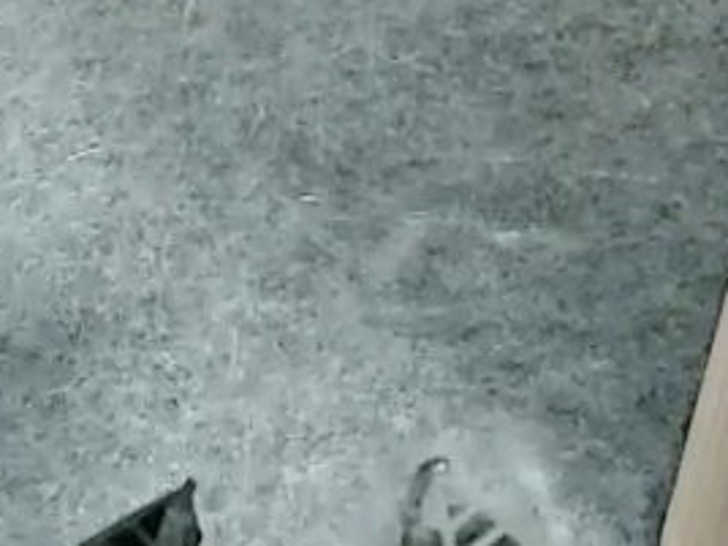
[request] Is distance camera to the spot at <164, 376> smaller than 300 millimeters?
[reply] yes
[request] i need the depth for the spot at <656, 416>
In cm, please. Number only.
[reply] 20.9
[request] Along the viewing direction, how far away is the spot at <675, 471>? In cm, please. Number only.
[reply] 20.6
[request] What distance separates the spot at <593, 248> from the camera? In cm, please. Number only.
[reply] 21.9
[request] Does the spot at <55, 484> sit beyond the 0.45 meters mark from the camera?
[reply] no
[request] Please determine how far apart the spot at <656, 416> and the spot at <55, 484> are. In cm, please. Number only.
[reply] 10.1
